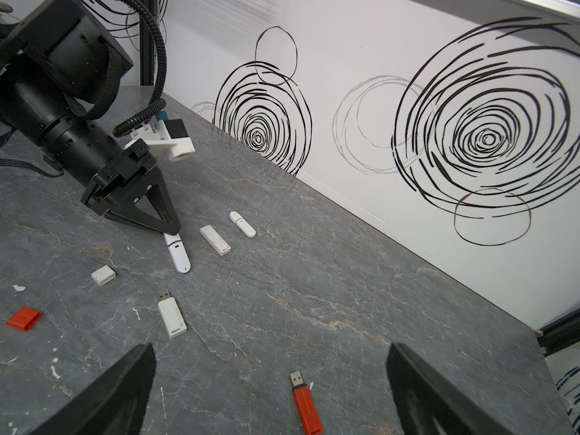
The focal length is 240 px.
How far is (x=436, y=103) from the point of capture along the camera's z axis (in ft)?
1.630

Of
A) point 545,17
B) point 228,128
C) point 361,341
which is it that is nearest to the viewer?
point 361,341

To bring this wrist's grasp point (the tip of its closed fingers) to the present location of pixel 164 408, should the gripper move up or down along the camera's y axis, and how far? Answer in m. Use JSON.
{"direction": "down", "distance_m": 0.108}

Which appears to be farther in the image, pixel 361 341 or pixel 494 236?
pixel 494 236

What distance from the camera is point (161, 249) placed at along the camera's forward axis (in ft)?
1.063

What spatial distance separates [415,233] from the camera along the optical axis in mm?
590

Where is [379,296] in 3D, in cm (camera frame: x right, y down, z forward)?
(14.7, 12.3, 41.9)

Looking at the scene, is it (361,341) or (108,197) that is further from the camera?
(361,341)

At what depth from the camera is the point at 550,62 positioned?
41.6 cm

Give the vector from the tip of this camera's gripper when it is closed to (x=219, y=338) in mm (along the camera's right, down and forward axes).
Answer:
(-74, 77, 175)

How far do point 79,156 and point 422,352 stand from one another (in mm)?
487

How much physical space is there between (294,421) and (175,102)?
76.8 cm

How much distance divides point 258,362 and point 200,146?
46.7 cm

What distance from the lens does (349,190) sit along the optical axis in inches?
24.59

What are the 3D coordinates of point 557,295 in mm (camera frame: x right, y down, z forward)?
(522, 142, 521)

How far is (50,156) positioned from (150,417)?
25.1 cm

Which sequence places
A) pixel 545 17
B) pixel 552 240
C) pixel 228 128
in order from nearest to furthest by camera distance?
pixel 545 17 < pixel 552 240 < pixel 228 128

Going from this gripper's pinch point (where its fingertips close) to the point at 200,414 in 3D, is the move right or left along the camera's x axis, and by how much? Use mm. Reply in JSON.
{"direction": "left", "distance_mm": 75}

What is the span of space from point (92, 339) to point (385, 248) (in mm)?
504

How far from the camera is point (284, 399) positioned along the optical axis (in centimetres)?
25.2

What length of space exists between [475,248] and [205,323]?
568 millimetres

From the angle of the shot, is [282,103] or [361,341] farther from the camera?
[282,103]

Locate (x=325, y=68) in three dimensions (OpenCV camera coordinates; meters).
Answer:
(0.078, -0.314, 0.556)

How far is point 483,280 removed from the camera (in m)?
0.563

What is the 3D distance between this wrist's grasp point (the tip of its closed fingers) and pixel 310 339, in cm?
24.0

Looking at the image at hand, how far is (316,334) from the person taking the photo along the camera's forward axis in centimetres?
32.3

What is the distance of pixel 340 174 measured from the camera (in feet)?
2.045
